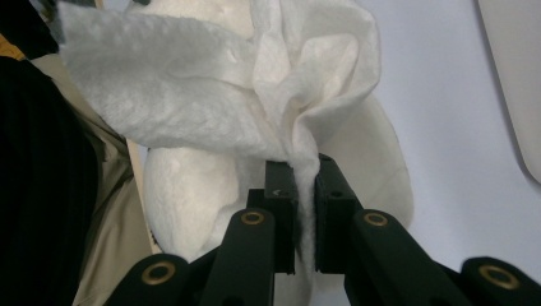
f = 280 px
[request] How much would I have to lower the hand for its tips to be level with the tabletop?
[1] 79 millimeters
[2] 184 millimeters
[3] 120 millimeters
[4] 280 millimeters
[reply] 3
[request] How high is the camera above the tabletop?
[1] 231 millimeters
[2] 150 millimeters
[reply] 1
